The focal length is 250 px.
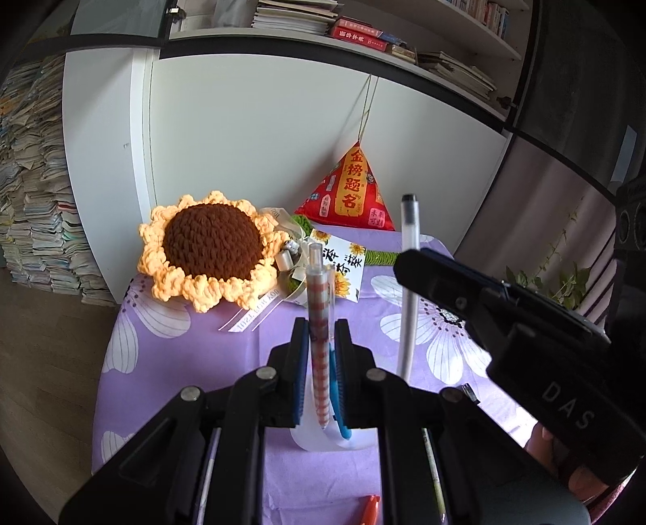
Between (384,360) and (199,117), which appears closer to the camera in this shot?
(384,360)

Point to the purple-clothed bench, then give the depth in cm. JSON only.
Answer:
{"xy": [170, 364], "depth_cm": 21.1}

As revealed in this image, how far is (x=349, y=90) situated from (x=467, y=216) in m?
0.637

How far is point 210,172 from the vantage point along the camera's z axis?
53.3cm

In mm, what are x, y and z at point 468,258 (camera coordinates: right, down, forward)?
(602, -22, 912)

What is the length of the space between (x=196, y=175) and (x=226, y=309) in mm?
420

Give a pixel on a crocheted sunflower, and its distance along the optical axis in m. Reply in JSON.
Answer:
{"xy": [210, 250], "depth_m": 0.258}

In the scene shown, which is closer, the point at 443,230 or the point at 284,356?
the point at 284,356

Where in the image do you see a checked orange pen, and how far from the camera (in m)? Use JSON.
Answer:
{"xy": [319, 323], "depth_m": 0.115}

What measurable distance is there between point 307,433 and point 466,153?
812 mm

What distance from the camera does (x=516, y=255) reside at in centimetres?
68.1

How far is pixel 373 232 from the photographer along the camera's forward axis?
0.483 m

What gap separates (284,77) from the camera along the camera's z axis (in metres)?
0.420

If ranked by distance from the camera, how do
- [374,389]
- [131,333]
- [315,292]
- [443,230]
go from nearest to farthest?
1. [374,389]
2. [315,292]
3. [131,333]
4. [443,230]

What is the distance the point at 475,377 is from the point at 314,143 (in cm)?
57.5

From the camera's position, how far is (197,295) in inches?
9.20

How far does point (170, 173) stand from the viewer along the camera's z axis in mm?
505

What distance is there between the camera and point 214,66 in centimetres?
36.2

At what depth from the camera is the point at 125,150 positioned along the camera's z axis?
0.372m

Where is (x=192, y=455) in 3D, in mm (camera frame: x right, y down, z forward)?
(-35, 51, 44)

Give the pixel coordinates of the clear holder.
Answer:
(307, 438)
